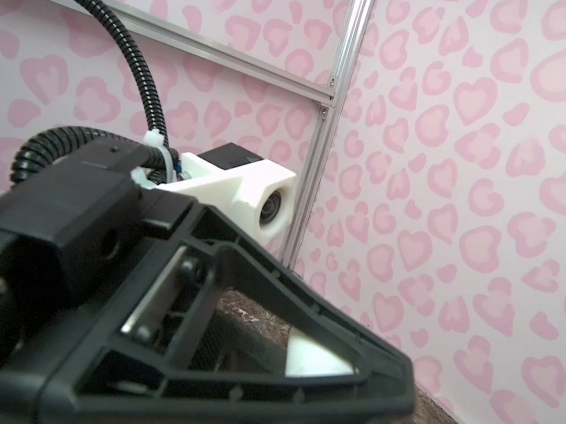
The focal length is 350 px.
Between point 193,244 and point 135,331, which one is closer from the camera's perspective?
point 135,331

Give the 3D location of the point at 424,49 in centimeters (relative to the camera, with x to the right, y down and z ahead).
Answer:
(27.3, -29.1, 64.8)

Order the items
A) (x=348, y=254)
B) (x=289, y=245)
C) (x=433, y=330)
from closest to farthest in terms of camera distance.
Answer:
(x=433, y=330) < (x=348, y=254) < (x=289, y=245)

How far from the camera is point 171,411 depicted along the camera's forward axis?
72mm

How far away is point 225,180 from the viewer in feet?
0.514

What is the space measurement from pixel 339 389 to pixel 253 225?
92 millimetres

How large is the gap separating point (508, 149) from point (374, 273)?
0.325 m

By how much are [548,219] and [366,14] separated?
528 mm

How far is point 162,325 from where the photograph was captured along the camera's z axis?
0.301 feet

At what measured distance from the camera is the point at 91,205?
0.086 meters

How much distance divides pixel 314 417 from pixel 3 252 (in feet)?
0.229

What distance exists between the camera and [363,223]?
0.735 meters

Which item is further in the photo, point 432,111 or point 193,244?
point 432,111

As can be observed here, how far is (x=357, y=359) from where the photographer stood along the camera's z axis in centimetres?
9.6

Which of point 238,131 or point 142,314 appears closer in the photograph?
point 142,314

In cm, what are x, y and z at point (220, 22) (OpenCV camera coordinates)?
(-10.3, -30.5, 61.9)

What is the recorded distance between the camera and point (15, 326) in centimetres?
7.6

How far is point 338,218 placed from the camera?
2.596 ft

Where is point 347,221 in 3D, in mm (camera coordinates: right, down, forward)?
(146, 20, 767)

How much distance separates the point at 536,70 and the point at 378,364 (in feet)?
1.963

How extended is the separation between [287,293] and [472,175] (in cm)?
56.9

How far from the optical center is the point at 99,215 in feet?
0.283

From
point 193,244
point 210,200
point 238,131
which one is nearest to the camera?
point 193,244
